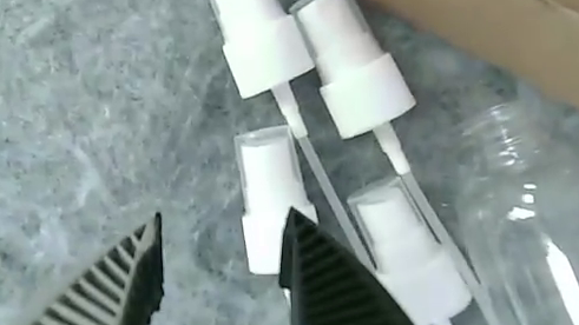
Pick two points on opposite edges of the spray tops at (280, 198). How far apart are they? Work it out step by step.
True size ≈ 1.8 cm
Endpoints: (245, 204), (307, 195)
Apparent size = √((307 - 245)² + (204 - 195)²) = 63 px
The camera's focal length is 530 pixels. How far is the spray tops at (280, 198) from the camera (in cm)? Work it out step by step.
Depth = focal length · true size / apparent size = 530 · 1.8 / 63 = 15.1 cm
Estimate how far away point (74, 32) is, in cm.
16.0
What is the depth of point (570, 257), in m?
0.159
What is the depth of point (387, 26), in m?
0.157
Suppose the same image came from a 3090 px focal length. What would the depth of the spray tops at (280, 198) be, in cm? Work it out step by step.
Depth = focal length · true size / apparent size = 3090 · 1.8 / 63 = 88.3 cm
